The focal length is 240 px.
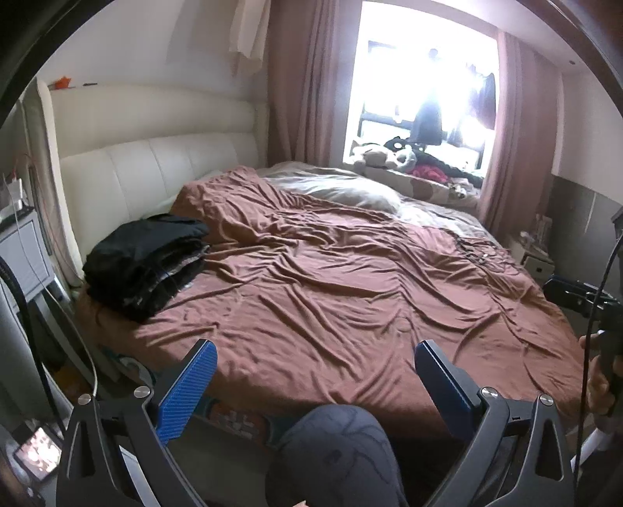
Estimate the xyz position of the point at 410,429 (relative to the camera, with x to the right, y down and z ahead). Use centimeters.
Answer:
(17.3, 27.9, 33.1)

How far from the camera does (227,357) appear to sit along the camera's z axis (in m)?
0.392

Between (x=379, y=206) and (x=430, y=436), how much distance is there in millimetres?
1095

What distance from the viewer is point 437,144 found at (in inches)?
69.58

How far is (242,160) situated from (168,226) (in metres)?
1.119

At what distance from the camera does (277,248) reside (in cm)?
79.8

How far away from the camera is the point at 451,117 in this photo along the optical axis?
64.19 inches

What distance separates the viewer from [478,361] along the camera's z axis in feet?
1.410

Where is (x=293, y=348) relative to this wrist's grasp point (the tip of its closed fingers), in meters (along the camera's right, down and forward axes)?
(-0.036, 0.111, 0.307)

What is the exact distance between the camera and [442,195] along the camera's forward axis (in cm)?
165.8

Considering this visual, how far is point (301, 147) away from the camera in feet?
5.420

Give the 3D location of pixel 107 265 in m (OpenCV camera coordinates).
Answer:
(-0.400, -0.011, 0.339)

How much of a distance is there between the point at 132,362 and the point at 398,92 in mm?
2586

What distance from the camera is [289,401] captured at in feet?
1.130

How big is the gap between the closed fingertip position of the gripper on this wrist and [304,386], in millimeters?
281

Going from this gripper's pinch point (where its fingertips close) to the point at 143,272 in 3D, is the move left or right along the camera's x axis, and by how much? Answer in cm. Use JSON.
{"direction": "left", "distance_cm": 32.5}

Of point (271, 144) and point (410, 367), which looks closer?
point (410, 367)

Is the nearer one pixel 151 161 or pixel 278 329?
pixel 278 329

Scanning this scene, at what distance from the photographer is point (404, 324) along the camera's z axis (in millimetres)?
532

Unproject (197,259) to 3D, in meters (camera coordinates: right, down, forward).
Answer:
(-0.290, -0.029, 0.557)

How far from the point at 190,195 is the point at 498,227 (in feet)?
6.739

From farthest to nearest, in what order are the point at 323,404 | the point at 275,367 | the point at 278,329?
the point at 278,329 > the point at 275,367 > the point at 323,404

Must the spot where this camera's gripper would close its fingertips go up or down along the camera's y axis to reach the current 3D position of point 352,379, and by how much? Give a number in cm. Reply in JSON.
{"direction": "down", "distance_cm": 15.5}

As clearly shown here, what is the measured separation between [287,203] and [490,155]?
1636 mm

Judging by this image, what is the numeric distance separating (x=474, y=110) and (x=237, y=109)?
2011 mm

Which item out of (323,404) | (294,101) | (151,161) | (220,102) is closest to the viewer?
(323,404)

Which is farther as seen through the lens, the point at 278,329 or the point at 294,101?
the point at 294,101
